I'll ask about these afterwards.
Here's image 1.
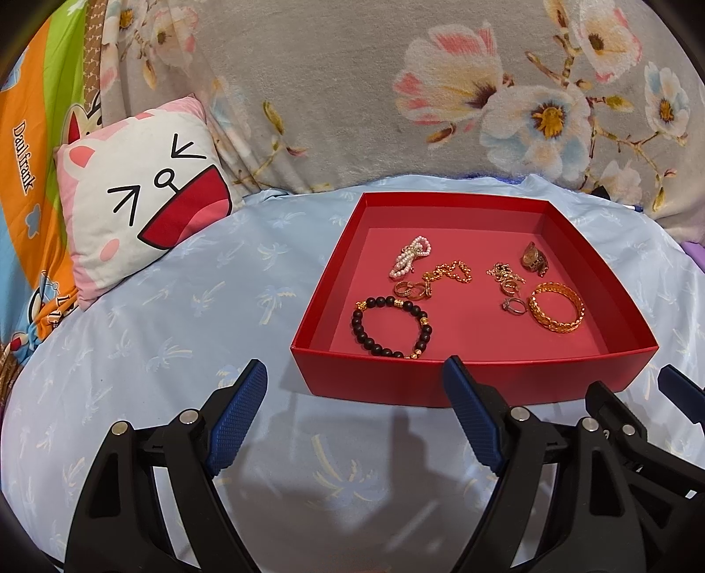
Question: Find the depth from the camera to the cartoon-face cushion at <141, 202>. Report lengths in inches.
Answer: 12.3 inches

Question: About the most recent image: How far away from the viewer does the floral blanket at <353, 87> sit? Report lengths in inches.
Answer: 13.6 inches

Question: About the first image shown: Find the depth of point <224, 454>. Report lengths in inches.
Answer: 2.5 inches

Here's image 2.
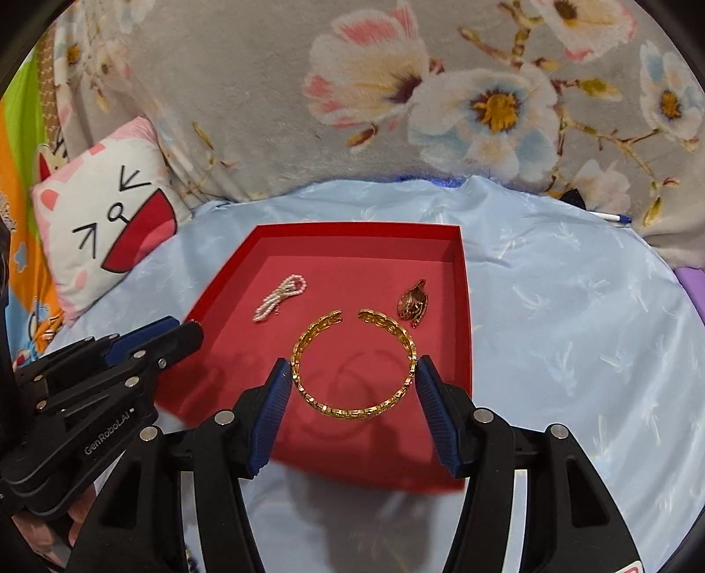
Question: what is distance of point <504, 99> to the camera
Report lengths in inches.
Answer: 9.4 inches

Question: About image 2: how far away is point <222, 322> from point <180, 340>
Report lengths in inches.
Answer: 5.8 inches

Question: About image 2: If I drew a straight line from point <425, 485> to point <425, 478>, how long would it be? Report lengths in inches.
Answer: 0.2 inches

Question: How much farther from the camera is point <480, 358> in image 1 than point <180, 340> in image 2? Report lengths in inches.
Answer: 1.7 inches

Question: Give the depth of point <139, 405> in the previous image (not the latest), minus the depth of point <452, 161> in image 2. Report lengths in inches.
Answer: -7.8 inches

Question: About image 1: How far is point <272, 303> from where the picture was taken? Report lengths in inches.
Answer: 9.7 inches

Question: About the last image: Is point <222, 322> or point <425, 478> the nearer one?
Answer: point <425, 478>

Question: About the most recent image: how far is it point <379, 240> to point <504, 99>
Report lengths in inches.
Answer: 10.0 inches

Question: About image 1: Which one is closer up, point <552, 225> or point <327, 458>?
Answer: point <327, 458>

